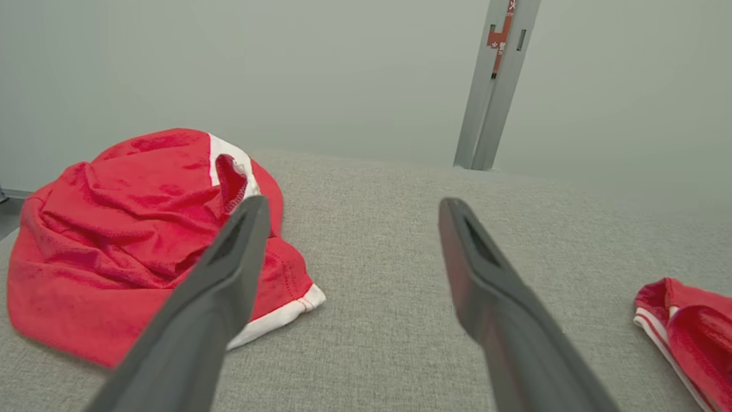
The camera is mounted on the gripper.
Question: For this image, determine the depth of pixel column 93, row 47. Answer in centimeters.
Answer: 71.4 centimeters

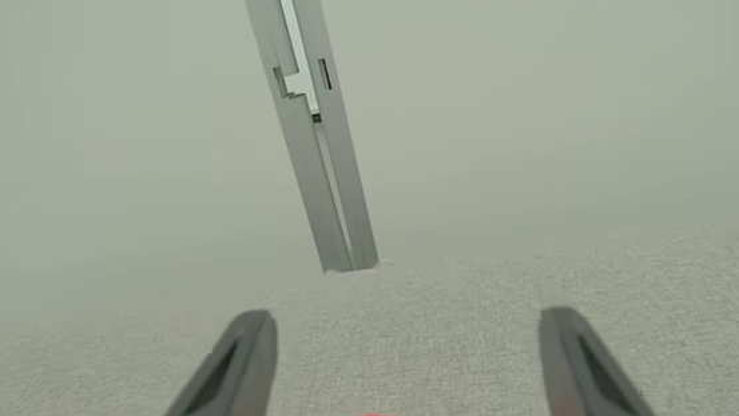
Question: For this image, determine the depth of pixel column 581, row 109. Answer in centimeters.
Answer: 76.2 centimeters

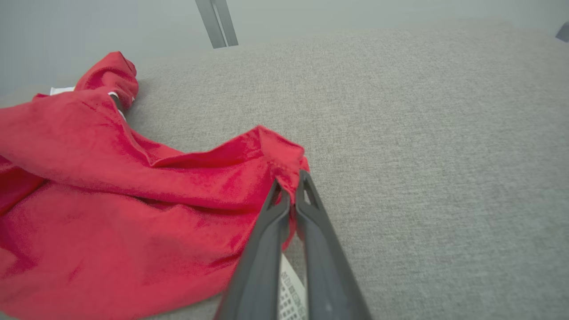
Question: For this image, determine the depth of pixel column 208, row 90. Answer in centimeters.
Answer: 24.0 centimeters

